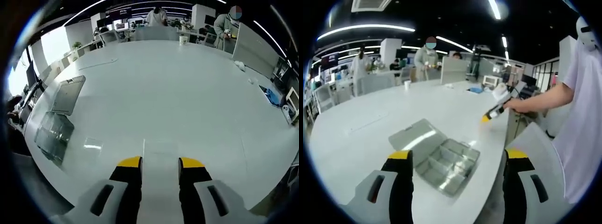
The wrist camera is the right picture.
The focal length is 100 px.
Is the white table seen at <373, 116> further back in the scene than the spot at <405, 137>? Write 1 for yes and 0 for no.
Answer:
1
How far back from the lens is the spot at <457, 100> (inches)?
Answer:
31.5in.
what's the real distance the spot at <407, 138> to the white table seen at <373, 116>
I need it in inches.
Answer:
14.2in.
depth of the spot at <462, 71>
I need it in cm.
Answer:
159.4cm.
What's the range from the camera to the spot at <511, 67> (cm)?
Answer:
445.5cm.
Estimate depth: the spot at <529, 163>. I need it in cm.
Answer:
6.5cm.
